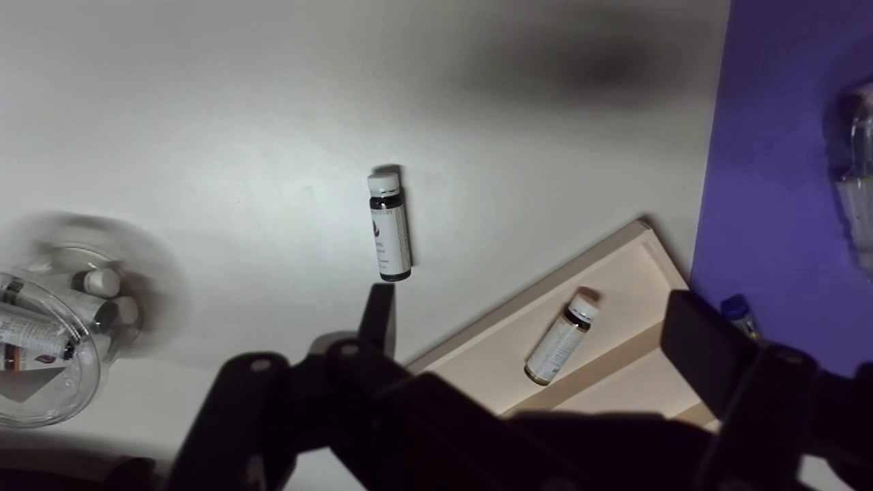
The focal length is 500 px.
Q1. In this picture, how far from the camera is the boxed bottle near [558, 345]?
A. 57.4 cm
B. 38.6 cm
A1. B

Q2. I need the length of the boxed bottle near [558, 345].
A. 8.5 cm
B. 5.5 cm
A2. A

